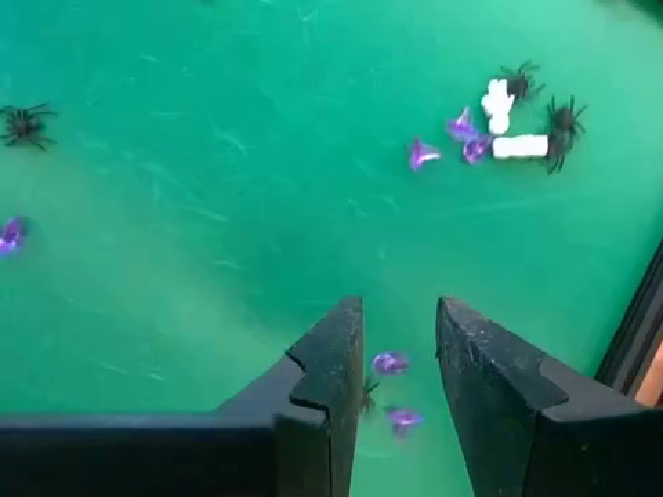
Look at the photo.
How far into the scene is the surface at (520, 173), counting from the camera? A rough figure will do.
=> Approx. 30cm.
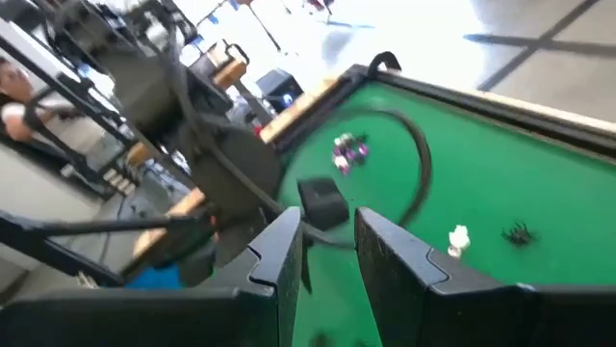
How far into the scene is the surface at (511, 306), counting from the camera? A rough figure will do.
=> Approx. 4cm.
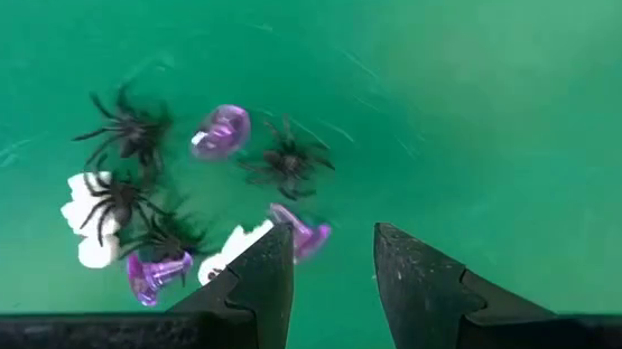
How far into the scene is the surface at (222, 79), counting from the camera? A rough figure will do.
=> Approx. 13cm.
